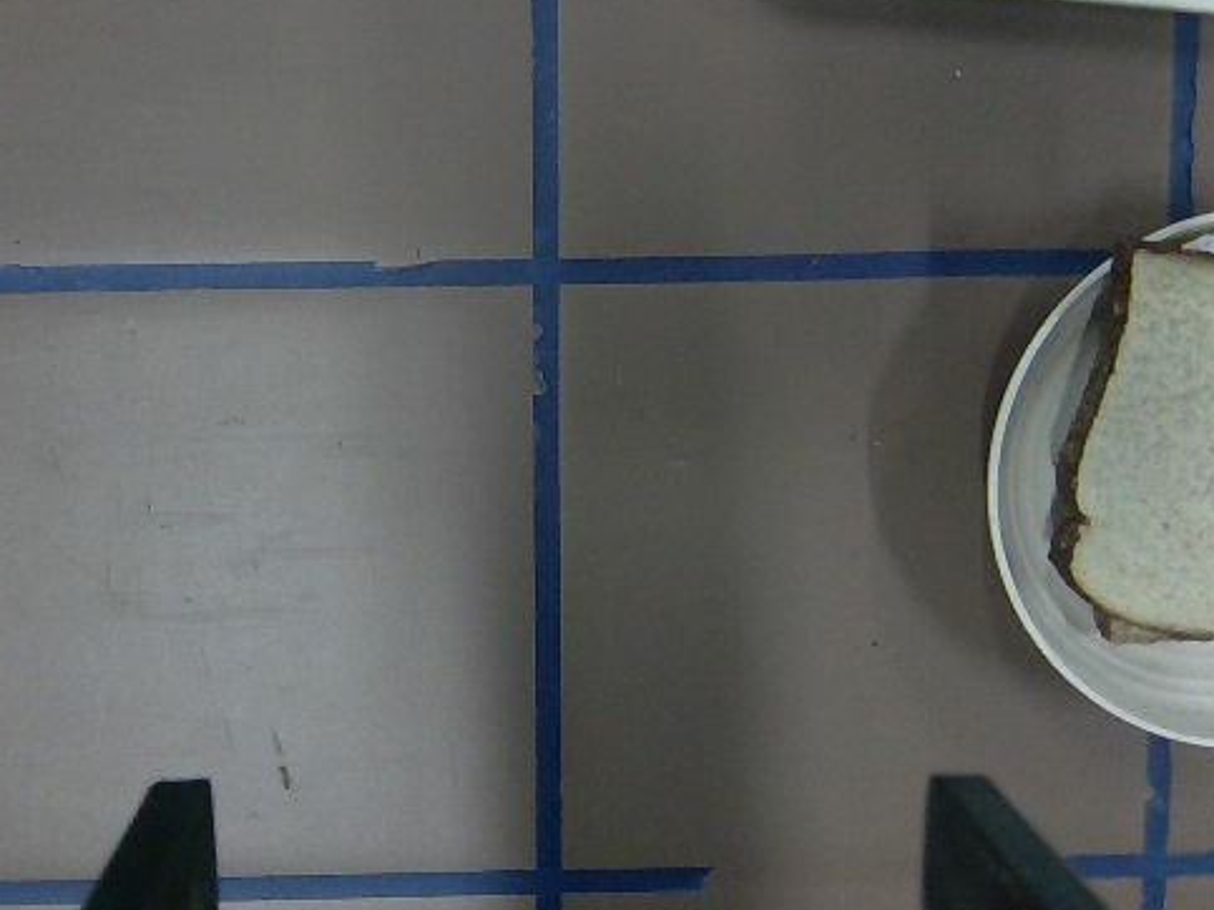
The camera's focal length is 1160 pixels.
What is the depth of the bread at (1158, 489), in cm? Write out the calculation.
Physical size ≈ 14.5 cm
Opposite edges: (1158, 245), (1158, 637)
Size in the image = 637 - 245 = 392 px
Distance from the camera = focal length × physical size / size in the image = 1160 × 14.5 / 392 = 42.9 cm
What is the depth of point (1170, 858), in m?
0.46
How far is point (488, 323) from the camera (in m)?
0.44
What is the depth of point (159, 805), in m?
0.14
